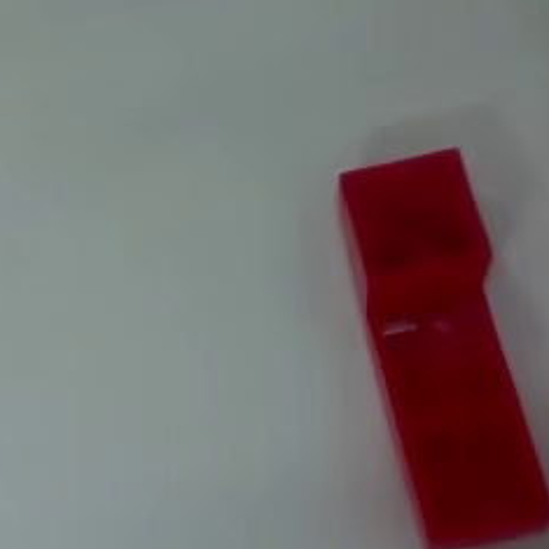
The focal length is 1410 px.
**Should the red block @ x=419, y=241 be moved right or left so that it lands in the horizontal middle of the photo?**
left

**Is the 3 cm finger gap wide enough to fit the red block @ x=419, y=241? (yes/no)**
yes

